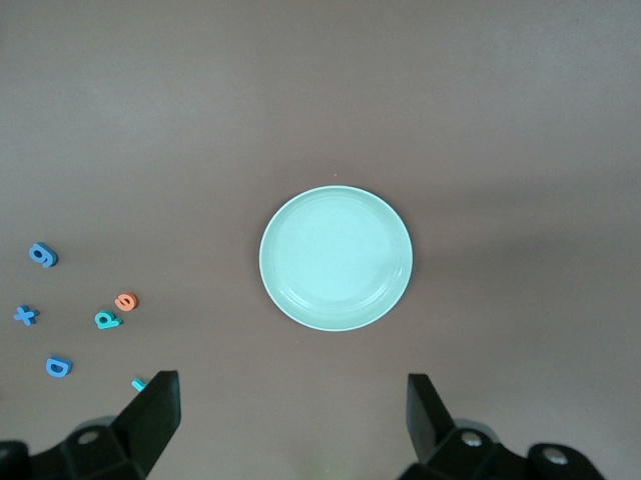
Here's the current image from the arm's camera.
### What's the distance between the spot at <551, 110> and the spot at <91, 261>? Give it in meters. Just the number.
0.632

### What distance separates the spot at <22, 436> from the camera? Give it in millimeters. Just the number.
613

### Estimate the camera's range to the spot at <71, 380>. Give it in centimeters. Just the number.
58.4

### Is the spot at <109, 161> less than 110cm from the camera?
yes

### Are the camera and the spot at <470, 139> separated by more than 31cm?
yes

